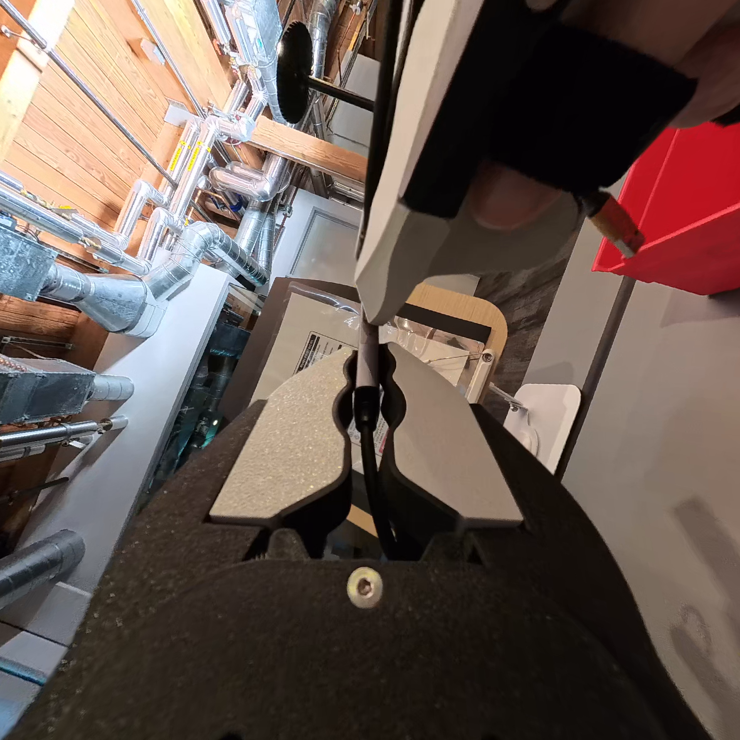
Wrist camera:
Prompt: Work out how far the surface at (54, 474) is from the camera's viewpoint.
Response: 261.8cm

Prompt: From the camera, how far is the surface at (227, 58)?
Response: 255.7cm

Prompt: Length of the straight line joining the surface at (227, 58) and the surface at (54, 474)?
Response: 375.8cm

